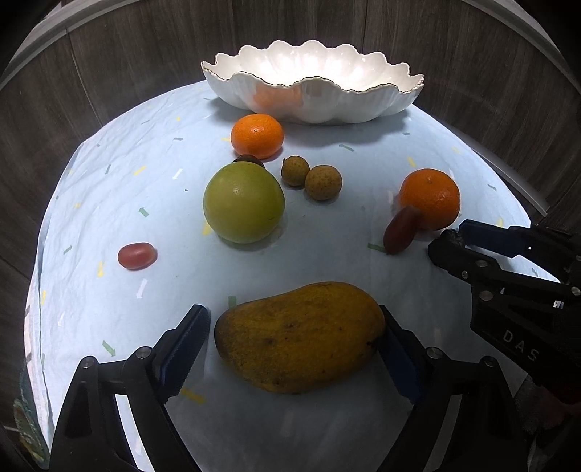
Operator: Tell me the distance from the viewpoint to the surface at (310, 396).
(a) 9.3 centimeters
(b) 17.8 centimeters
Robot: (a)
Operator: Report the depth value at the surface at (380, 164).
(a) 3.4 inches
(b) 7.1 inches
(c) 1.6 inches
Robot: (b)
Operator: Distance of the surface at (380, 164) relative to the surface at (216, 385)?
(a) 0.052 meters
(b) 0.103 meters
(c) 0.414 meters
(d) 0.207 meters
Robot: (d)
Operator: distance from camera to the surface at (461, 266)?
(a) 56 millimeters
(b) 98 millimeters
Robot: (b)
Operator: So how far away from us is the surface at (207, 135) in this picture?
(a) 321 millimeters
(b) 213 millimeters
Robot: (b)
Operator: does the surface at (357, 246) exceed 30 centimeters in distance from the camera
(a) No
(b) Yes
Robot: (a)
